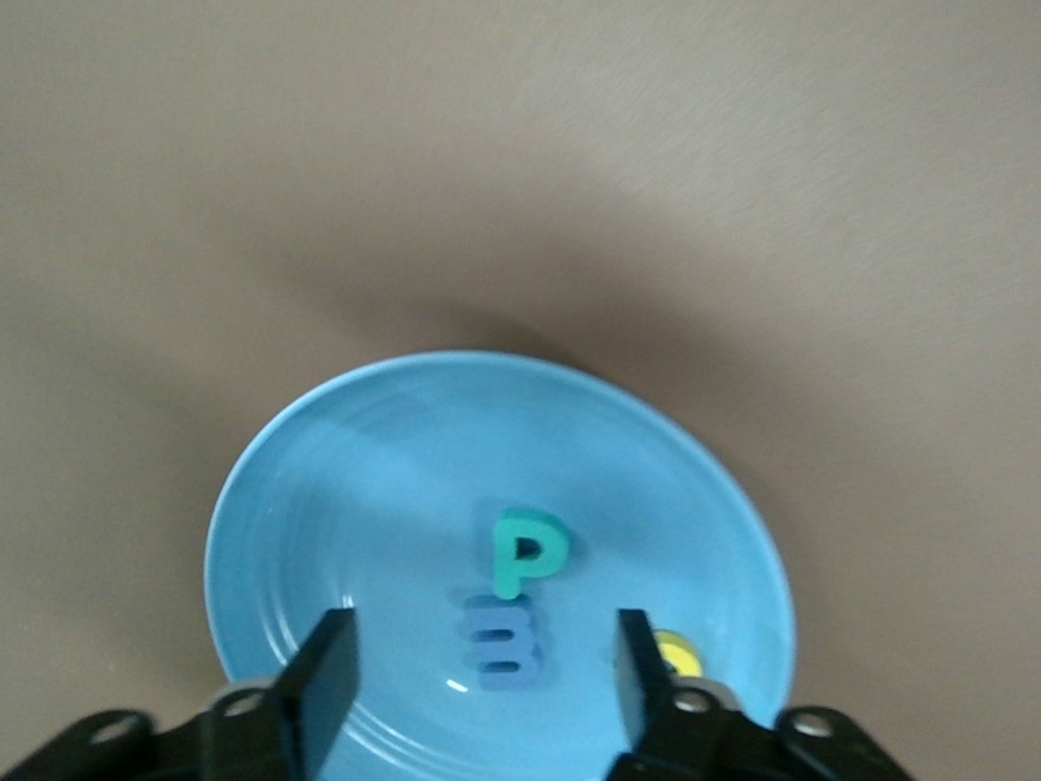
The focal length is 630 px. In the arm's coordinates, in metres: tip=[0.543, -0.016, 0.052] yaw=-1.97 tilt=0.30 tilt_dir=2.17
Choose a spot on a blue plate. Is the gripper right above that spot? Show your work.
Blue plate: at (366, 500)
Where the gripper would land: (518, 535)
Offset right in the picture ~ -0.055 m
Offset up in the picture ~ 0.006 m
Picture right, in the arm's axes = (cos(yaw), sin(yaw)) = (cos(-1.97), sin(-1.97)) = (-0.389, -0.921)
Picture up, in the arm's axes = (-sin(yaw), cos(yaw)) = (0.921, -0.389)
Move = offset right * picture right + offset up * picture up = -0.055 * (-0.389, -0.921) + 0.006 * (0.921, -0.389) = (0.027, 0.048) m
New position = tip + move = (0.543, -0.016) + (0.027, 0.048) = (0.570, 0.032) m
Length of the move = sqrt(0.027**2 + 0.048**2) = 0.055 m
Lined up (within 0.02 m)? 0.055 >= 0.02, so no
